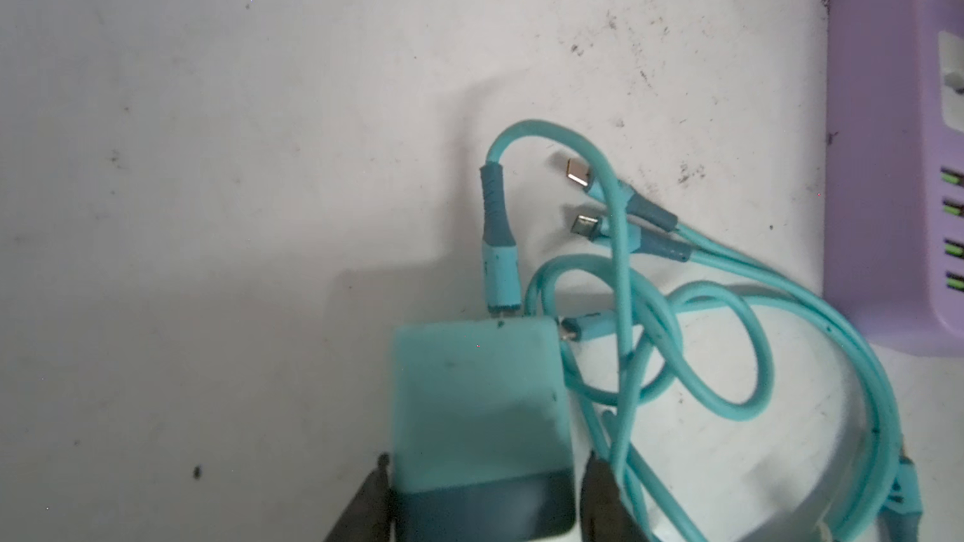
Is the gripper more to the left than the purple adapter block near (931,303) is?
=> yep
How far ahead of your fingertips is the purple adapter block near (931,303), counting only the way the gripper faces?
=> 3.8 cm
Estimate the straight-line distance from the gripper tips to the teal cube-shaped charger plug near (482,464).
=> 1.0 cm
